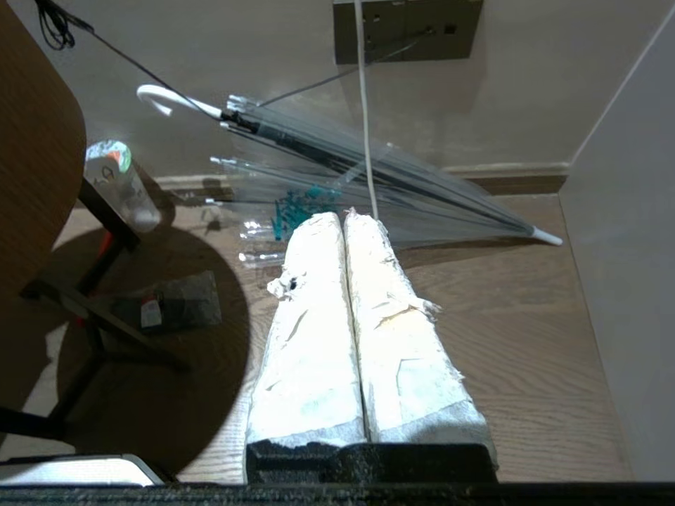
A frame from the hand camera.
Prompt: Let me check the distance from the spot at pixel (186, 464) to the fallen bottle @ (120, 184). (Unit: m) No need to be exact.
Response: About 0.49 m, straight-line.

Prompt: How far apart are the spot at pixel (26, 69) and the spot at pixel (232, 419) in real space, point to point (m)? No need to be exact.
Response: That's roughly 0.58 m.

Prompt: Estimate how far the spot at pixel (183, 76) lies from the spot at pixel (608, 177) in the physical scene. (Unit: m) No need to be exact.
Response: They're about 0.65 m apart.

